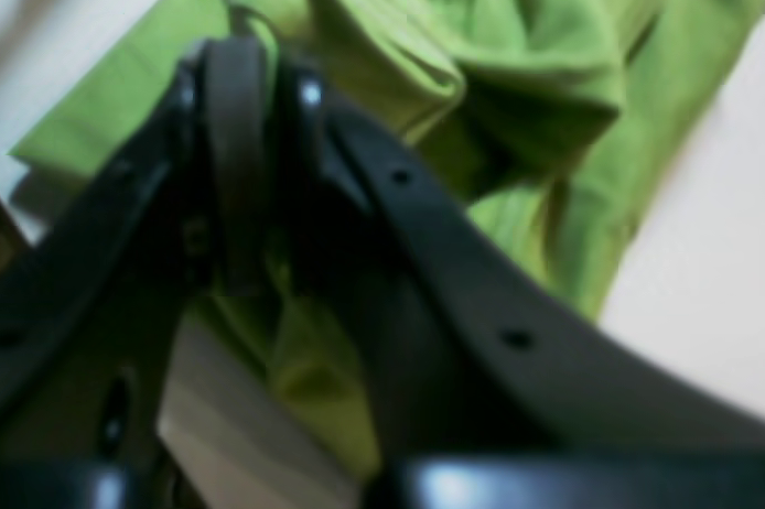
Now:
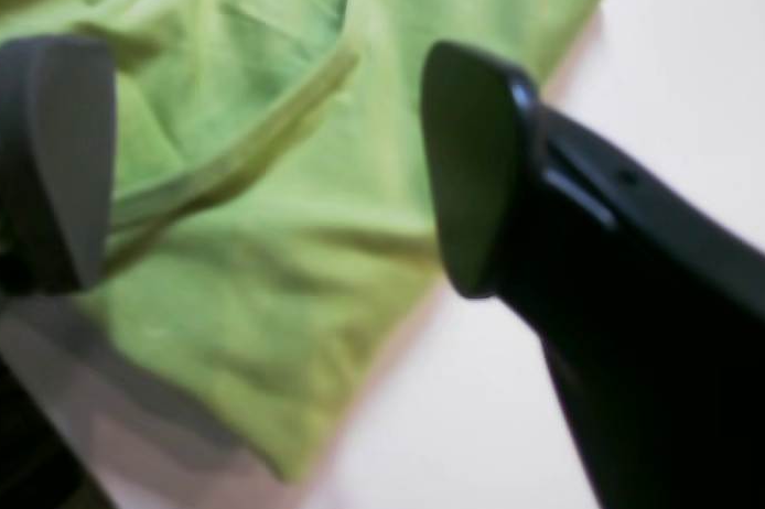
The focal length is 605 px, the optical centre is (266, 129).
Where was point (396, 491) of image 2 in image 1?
out of view
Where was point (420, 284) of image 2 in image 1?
hidden
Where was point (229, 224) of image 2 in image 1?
hidden
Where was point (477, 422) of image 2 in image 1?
hidden
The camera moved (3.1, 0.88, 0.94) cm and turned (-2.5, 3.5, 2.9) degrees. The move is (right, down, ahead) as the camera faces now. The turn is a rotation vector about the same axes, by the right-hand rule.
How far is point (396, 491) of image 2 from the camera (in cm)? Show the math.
Match in image 1: out of view, so can't triangulate
Depth ≈ 18.8 cm
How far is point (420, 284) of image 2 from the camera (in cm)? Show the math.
Match in image 1: hidden, so can't triangulate
Depth ≈ 19.9 cm
